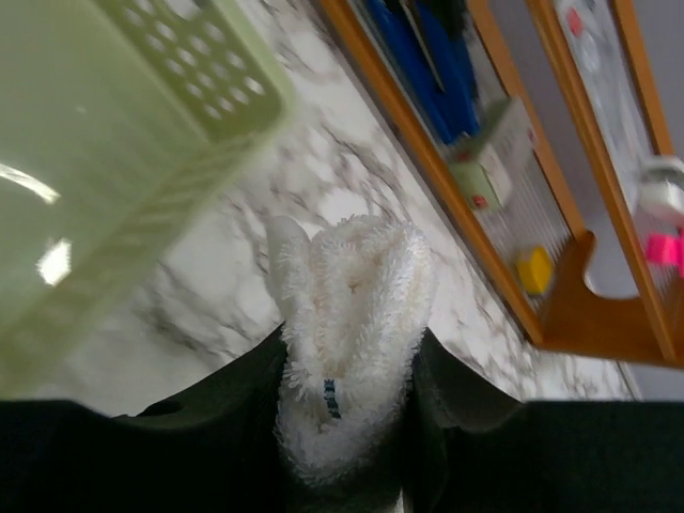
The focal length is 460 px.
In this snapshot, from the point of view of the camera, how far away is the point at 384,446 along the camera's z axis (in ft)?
0.33

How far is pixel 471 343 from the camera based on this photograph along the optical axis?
474 mm

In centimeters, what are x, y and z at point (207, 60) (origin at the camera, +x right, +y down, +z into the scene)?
(-6.8, -10.0, 24.3)

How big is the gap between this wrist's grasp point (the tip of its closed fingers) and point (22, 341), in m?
0.17

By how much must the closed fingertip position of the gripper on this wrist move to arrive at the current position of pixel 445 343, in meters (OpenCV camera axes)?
(0.098, 0.065, 0.297)

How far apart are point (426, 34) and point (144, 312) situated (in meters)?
0.29

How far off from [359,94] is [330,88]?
2.9 cm

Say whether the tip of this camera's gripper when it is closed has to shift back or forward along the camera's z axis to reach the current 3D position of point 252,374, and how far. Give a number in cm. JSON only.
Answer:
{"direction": "back", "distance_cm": 5.7}

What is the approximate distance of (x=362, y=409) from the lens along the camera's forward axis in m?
0.10

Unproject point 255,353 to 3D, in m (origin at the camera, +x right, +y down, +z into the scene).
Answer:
(-0.019, 0.022, 0.106)

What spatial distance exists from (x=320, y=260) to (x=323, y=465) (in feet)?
0.17

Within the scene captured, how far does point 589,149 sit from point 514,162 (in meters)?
0.13

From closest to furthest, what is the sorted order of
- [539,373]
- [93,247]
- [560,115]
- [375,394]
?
[375,394] → [93,247] → [560,115] → [539,373]

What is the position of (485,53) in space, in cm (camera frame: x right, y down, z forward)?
(14.7, -20.6, 46.3)

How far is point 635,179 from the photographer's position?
0.35m

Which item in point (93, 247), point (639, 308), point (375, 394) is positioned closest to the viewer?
point (375, 394)

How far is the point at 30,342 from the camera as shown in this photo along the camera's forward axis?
0.21 metres

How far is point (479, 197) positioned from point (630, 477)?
41.5 centimetres

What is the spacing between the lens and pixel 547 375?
579 millimetres

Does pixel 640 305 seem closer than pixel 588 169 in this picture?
Yes

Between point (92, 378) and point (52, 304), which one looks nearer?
point (52, 304)

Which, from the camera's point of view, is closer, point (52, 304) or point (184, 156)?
point (52, 304)

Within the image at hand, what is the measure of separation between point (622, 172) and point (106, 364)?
0.36 m

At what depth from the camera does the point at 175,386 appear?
0.28 m

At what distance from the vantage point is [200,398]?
80 mm

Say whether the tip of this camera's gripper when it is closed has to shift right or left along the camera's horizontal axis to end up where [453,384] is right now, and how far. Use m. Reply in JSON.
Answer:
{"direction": "right", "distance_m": 0.017}

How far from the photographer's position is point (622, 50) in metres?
0.35
